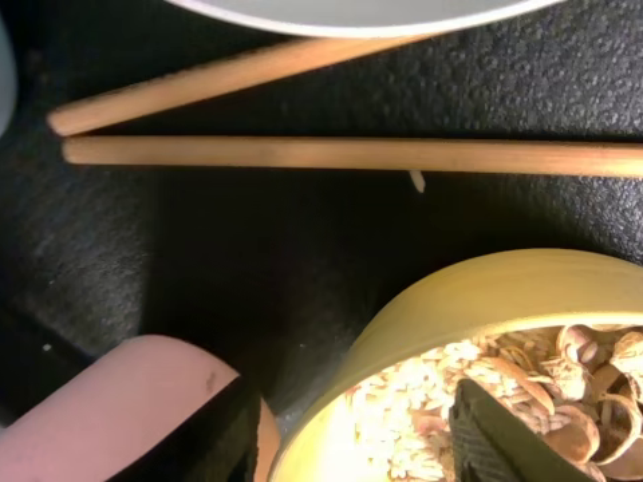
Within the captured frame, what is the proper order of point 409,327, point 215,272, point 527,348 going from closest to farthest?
point 409,327 < point 527,348 < point 215,272

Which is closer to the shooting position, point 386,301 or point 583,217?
point 583,217

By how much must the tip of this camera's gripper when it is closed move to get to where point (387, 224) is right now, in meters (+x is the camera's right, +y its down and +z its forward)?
(0.010, -0.039, 0.012)

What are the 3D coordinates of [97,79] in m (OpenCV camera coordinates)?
(-0.053, -0.039, 0.107)

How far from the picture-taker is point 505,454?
6.0cm

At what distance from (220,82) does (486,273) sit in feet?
0.232

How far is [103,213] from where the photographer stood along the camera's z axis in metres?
0.124

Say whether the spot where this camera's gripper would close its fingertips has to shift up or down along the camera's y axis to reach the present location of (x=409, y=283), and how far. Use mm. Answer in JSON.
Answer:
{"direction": "up", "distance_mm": 24}

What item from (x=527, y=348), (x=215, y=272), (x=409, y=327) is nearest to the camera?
(x=409, y=327)

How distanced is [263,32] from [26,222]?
0.300 feet

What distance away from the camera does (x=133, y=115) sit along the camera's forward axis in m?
0.106

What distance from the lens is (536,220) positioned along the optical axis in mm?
97

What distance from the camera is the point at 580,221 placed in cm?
9.5

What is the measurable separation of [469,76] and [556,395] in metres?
0.077

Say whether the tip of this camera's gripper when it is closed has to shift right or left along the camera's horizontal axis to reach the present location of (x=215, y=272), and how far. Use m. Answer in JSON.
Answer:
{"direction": "left", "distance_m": 0.036}

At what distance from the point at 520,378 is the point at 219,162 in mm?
90

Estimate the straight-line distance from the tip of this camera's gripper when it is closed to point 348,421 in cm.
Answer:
3.4

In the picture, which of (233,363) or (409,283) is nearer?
(409,283)

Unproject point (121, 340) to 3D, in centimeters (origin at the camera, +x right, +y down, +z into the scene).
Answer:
(-6.5, 3.2, 14.5)

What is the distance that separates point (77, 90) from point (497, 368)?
0.406 feet

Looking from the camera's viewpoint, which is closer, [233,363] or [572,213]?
[572,213]

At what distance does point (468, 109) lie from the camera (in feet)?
0.296

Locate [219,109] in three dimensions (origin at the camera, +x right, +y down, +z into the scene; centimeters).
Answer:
(-2.4, -3.1, 10.3)

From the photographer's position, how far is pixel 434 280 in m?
0.097

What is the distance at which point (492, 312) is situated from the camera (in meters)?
0.071

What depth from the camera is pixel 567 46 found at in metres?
0.081

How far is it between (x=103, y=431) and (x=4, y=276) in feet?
0.254
